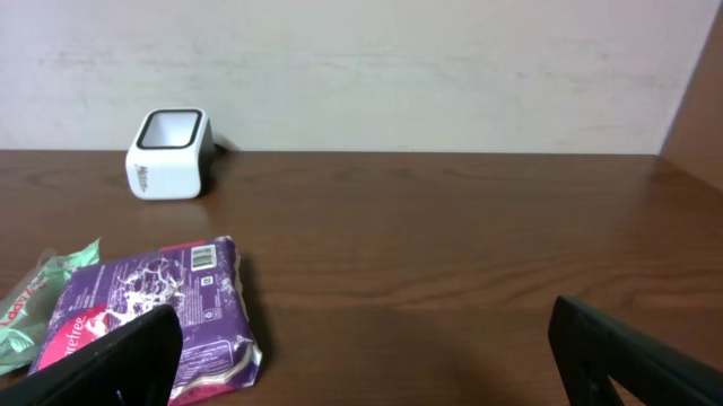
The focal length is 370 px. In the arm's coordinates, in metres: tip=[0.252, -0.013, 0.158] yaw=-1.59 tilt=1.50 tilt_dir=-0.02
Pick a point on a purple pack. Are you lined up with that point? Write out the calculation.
Purple pack: at (182, 275)
Where the gripper would land if lowered straight down: below the picture
Gap right in the picture: about -0.129 m
Gap up in the picture: about 0.141 m
Picture right, in the arm's axes = (cos(yaw), sin(yaw)) = (cos(-1.59), sin(-1.59)) = (-0.019, -1.000)
Picture up, in the arm's axes = (-sin(yaw), cos(yaw)) = (1.000, -0.019)
Move = gap right * picture right + gap up * picture up = -0.129 * (-0.019, -1.000) + 0.141 * (1.000, -0.019) = (0.143, 0.126) m
New position = tip + move = (0.252, -0.013) + (0.143, 0.126) = (0.395, 0.113) m
Distance to move = sqrt(0.143^2 + 0.126^2) = 0.191 m
Lined up (within 0.02 m)? 0.191 >= 0.02, so no
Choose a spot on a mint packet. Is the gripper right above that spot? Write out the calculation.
Mint packet: at (28, 303)
Where the gripper would land if lowered straight down: below the picture
Gap right in the picture: about -0.231 m
Gap up in the picture: about 0.122 m
Picture right, in the arm's axes = (cos(yaw), sin(yaw)) = (cos(-1.59), sin(-1.59)) = (-0.019, -1.000)
Picture up, in the arm's axes = (-sin(yaw), cos(yaw)) = (1.000, -0.019)
Move = gap right * picture right + gap up * picture up = -0.231 * (-0.019, -1.000) + 0.122 * (1.000, -0.019) = (0.126, 0.229) m
New position = tip + move = (0.252, -0.013) + (0.126, 0.229) = (0.378, 0.216) m
Distance to move = sqrt(0.126^2 + 0.229^2) = 0.261 m
Lined up (within 0.02 m)? 0.261 >= 0.02, so no
